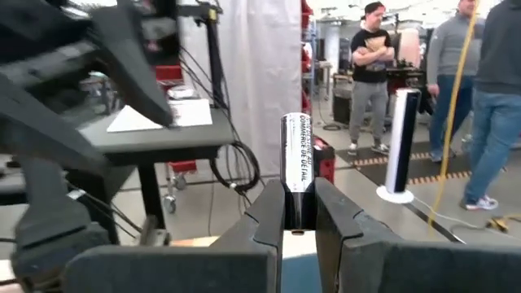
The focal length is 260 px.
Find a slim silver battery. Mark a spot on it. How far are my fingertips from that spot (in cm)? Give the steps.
Where the fingertips would meet: at (290, 193), depth ≈ 10.9 cm
Slim silver battery: at (297, 175), depth ≈ 10.5 cm
Ahead = object depth - fingertip depth = 10.5 - 10.9 = -0.4 cm
Right of the fingertips ≈ 0.2 cm
Down from the fingertips ≈ -0.8 cm
Distance = √(ahead² + right² + down²) = √((-0.4)² + 0.2² + (-0.8)²) = 0.9 cm
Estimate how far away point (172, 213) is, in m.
2.092
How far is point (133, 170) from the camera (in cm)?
90.9
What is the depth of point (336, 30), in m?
4.672
